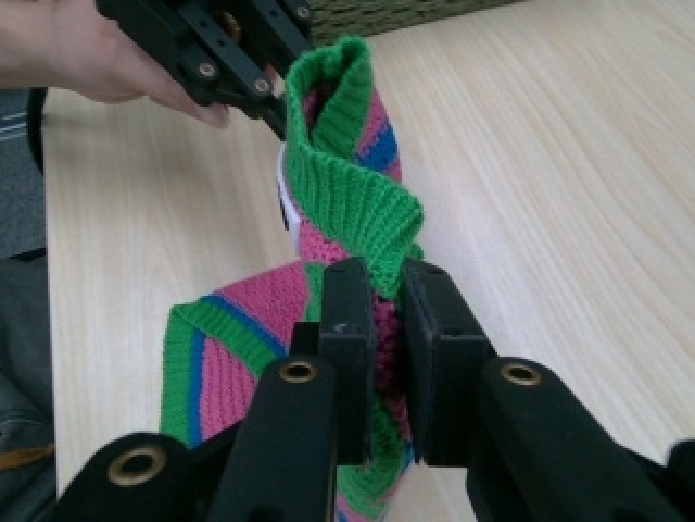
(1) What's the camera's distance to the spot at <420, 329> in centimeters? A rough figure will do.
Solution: 8 centimetres
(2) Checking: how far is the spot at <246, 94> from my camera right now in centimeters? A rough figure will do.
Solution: 19 centimetres
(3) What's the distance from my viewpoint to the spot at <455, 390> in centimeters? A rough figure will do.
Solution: 7 centimetres
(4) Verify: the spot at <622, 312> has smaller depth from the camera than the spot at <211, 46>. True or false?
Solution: False
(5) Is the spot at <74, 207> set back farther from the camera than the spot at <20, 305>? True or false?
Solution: False
